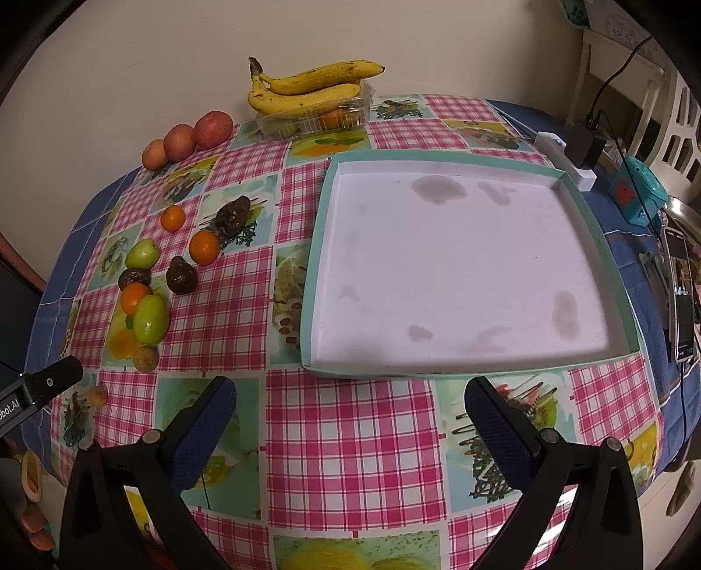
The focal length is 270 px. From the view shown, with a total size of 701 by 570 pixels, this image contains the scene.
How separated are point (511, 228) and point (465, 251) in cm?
6.5

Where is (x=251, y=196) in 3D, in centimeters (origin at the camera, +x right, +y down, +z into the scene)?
(-12.1, -12.9, 29.8)

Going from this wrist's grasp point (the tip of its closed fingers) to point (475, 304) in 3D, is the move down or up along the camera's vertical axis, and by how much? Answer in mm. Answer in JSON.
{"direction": "up", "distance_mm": 34}

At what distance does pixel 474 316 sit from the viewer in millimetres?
193

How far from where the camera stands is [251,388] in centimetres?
19.1

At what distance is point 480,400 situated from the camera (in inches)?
3.36

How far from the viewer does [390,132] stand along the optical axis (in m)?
0.324

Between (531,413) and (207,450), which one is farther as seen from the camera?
(531,413)

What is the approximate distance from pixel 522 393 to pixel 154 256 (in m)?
0.398

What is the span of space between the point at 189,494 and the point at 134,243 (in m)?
0.353

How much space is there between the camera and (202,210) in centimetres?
30.3

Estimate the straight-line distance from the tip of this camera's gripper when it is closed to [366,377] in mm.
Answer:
54

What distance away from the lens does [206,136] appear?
0.368m

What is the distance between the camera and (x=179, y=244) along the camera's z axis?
0.929 feet

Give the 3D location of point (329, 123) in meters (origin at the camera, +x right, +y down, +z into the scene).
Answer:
(-0.030, -0.264, 0.335)

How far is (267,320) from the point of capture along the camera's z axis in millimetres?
217

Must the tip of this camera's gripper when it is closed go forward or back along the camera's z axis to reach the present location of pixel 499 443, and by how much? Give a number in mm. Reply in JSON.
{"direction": "back", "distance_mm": 60}

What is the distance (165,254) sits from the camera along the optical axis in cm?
27.9

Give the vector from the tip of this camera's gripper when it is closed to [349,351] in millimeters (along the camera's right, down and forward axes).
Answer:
(-1, 0, 65)

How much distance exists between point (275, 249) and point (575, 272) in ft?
0.991

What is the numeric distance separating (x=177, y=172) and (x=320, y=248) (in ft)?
1.260

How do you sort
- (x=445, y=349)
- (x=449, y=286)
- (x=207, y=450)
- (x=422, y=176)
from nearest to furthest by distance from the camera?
(x=207, y=450) → (x=445, y=349) → (x=449, y=286) → (x=422, y=176)

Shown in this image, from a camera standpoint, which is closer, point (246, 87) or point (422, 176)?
point (422, 176)

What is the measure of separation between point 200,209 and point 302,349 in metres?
0.264

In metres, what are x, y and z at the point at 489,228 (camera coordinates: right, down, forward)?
(0.136, -0.071, 0.228)

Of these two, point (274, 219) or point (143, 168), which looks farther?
point (143, 168)

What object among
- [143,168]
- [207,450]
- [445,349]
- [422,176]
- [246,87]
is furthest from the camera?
[143,168]
